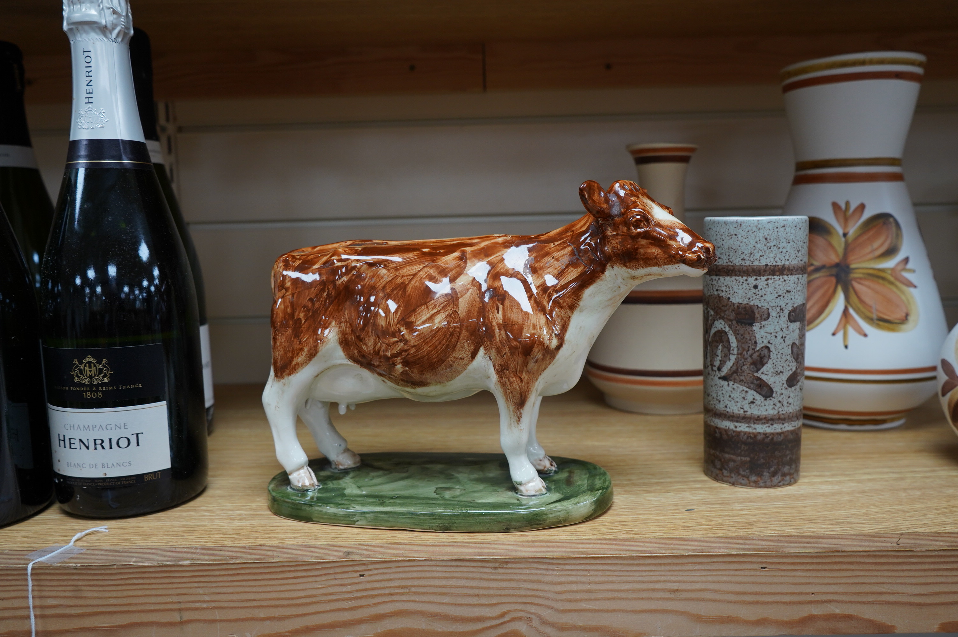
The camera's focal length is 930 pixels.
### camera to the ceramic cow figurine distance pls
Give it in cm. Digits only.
47.5

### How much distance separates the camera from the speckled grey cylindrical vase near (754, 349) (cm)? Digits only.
51.3

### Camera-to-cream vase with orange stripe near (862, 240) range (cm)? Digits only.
59.8

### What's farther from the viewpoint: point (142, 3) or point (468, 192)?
point (468, 192)

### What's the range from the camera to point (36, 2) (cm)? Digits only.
58.9

